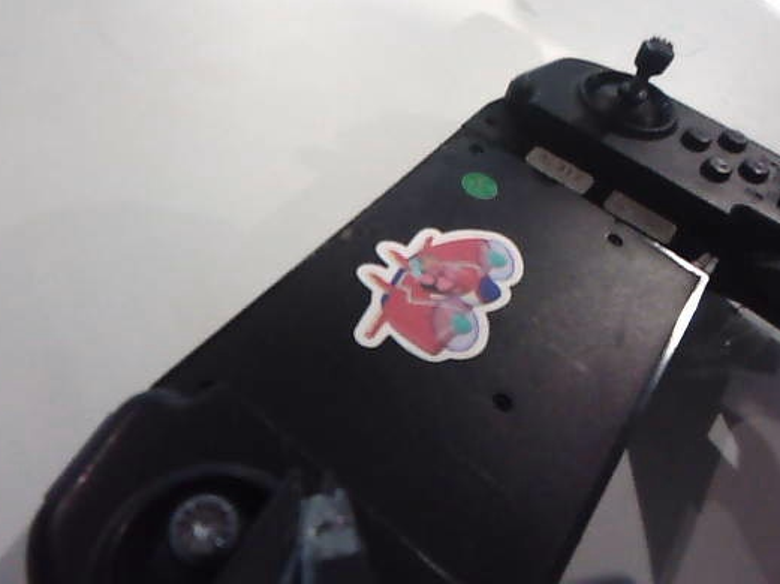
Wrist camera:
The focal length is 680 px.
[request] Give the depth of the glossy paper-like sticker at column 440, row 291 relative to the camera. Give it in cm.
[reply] 16 centimetres
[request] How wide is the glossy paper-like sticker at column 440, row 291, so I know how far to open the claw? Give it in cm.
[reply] 3 centimetres
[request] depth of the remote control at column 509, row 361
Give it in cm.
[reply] 15 centimetres
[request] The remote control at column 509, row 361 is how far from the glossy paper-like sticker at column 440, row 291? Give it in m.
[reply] 0.02 metres
